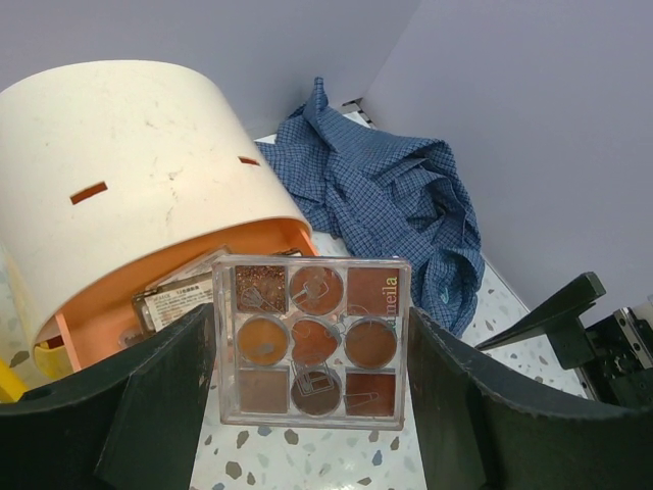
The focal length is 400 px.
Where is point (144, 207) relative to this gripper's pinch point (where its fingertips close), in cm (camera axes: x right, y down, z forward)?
(-10.9, -5.0, 9.8)

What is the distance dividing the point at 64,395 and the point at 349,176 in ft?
1.926

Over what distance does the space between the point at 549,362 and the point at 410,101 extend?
1.828 feet

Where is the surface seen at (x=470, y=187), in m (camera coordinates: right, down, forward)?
(0.272, -0.120, 0.783)

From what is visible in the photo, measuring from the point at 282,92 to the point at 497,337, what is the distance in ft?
1.645

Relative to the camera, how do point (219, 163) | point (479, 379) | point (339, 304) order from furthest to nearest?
point (219, 163)
point (339, 304)
point (479, 379)

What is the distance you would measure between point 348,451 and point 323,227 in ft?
1.026

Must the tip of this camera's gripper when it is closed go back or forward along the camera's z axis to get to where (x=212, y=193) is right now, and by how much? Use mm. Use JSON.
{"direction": "forward", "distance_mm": 120}

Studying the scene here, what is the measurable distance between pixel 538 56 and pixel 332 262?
64.9 centimetres

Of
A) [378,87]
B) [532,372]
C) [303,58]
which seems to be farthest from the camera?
[378,87]

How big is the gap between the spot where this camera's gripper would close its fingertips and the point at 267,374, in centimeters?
2.8

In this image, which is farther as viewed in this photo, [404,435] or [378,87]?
[378,87]

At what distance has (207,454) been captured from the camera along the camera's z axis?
41.1cm

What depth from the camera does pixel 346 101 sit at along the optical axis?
2.747ft

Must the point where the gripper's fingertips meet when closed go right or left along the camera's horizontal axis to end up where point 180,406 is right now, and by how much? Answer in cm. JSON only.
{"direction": "left", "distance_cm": 3.0}

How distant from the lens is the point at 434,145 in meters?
0.669

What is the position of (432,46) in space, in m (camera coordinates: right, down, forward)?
(0.182, -0.371, 0.726)

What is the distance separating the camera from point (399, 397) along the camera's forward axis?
0.147 meters

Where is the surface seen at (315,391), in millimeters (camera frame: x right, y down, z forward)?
(-6, 54, 149)

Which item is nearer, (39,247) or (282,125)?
(39,247)

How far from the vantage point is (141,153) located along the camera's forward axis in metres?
0.264

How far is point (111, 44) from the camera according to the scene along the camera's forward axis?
15.29 inches

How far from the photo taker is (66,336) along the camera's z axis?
0.232 meters

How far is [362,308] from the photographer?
0.471 ft

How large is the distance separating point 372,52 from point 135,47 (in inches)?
18.13

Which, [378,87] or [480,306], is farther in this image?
[378,87]

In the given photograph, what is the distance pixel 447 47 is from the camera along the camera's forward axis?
708mm
